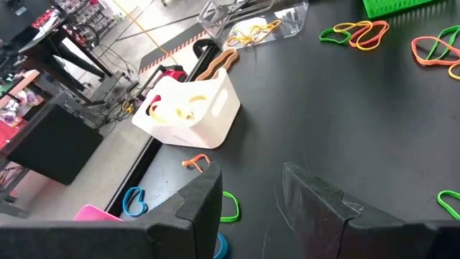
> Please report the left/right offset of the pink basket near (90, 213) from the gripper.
Something like 254 mm left.
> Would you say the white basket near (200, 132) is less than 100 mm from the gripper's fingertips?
no
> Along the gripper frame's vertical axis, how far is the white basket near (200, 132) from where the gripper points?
Go 80 mm down.
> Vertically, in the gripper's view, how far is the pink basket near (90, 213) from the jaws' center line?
I'd say 211 mm down.
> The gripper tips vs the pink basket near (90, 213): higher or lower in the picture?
In the picture, the gripper tips appear higher than the pink basket near (90, 213).
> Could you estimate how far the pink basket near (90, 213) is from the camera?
Depth: 395 mm.
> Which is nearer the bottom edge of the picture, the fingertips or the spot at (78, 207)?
The spot at (78, 207) is nearer the bottom of the picture than the fingertips.
